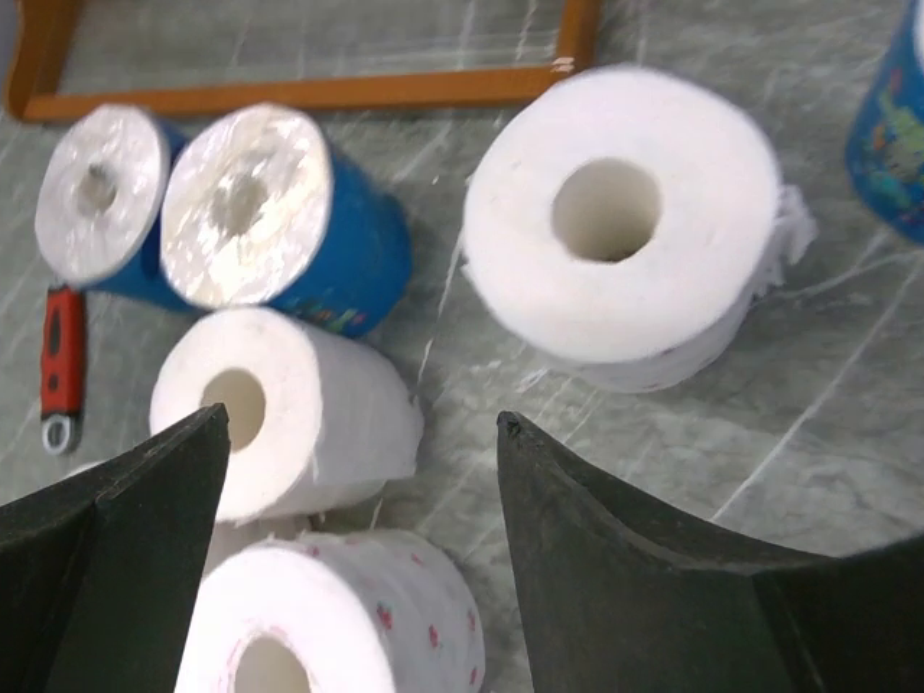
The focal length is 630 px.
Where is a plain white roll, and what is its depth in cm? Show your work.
Pixel: (322, 407)
Endpoints: (273, 313), (297, 515)
Apparent span = sqrt((297 - 273)**2 + (515 - 313)**2) = 203 px
Actual span ~ 9.7 cm
Distance = focal length * actual span / apparent span = 630 * 9.7 / 203 = 30.1 cm
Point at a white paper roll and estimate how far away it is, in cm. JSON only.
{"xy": [331, 614], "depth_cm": 24.5}
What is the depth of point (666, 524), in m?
0.079
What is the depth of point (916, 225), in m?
0.267
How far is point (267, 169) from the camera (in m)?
0.314
